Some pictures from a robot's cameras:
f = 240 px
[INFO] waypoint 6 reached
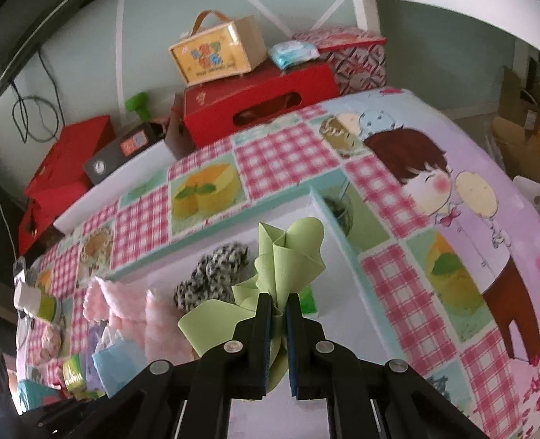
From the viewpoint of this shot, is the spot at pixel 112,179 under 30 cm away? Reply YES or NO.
NO.
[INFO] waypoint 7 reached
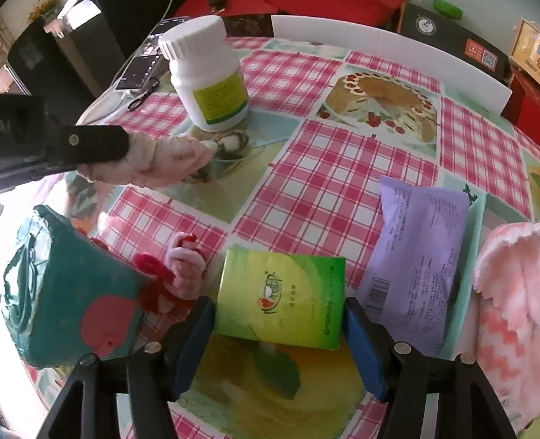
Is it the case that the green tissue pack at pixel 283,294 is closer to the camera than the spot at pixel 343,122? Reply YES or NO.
YES.
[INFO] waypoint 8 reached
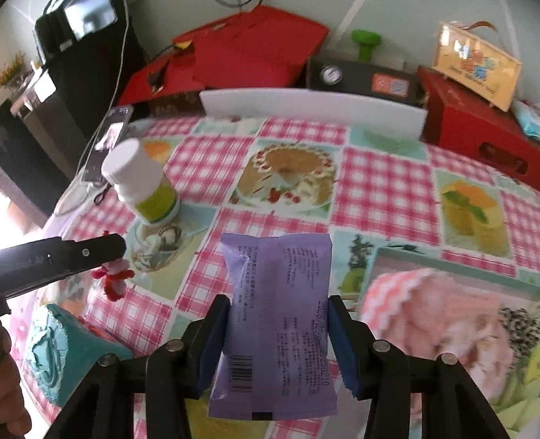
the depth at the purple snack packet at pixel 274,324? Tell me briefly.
9.8 cm from the camera.
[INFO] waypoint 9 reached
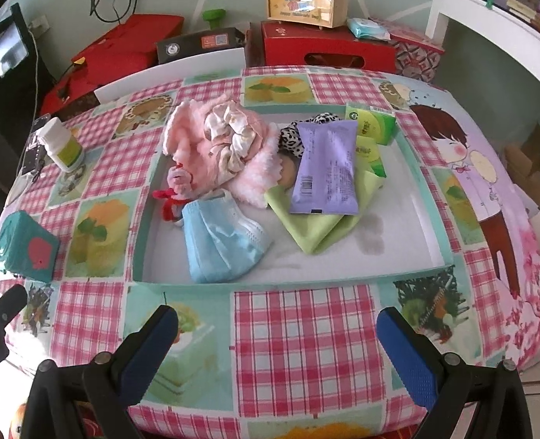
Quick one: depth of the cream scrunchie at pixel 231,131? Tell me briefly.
Estimated at 23.3 cm.
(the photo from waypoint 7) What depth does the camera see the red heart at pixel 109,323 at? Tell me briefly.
Approximately 10.4 cm.
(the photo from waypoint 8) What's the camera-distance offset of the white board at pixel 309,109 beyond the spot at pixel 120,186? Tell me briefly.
Close to 16.0 cm.
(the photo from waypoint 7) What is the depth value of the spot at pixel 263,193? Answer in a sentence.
The spot at pixel 263,193 sits about 16.8 cm away.
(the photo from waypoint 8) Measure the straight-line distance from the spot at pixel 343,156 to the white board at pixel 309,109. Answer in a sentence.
I get 13.1 cm.
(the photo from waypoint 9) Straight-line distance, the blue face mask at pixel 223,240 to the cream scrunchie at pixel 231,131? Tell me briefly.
Around 11.4 cm, point to point.
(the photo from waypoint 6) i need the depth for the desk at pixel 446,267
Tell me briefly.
About 17.4 cm from the camera.
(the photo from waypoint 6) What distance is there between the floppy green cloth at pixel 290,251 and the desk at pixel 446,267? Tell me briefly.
Around 16.6 cm.
